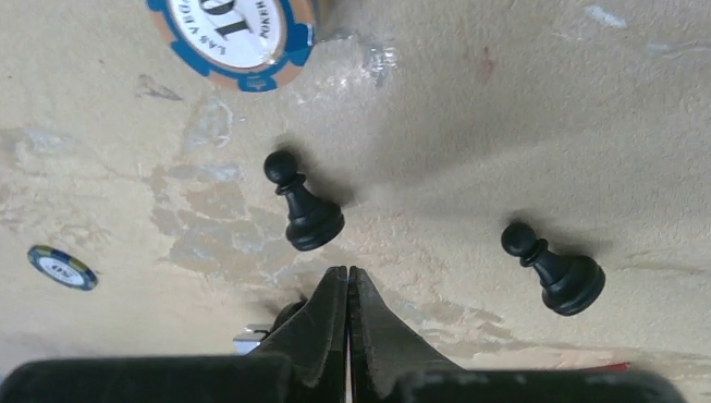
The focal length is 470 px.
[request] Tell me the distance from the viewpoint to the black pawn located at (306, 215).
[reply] approx. 0.157 m
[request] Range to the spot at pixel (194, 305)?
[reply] approx. 0.263 m
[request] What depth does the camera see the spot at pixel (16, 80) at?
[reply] approx. 0.163 m
